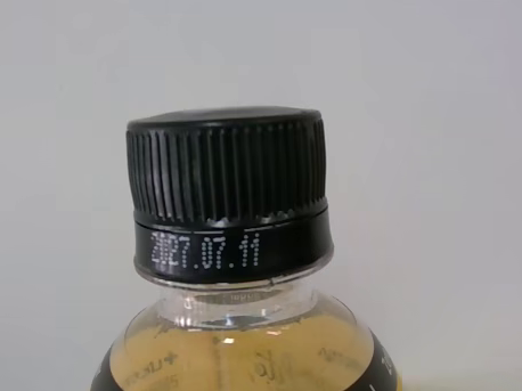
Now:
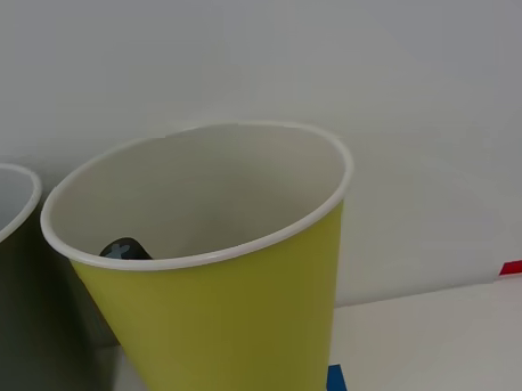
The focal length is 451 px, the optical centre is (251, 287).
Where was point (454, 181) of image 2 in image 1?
out of view
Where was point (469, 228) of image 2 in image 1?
out of view
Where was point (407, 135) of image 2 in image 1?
out of view
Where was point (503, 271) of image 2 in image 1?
out of view
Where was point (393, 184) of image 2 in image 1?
out of view
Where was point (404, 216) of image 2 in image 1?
out of view
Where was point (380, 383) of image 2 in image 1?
out of view
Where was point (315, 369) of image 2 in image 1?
out of view
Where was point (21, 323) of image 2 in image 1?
out of view
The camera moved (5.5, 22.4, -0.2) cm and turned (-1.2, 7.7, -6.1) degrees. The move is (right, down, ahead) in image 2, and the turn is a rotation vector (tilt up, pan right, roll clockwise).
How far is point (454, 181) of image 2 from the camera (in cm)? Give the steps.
Same point in image 1: out of view, so can't triangulate
Depth: about 44.2 cm
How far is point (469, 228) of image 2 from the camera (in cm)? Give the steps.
Same point in image 1: out of view, so can't triangulate
Depth: about 48.0 cm
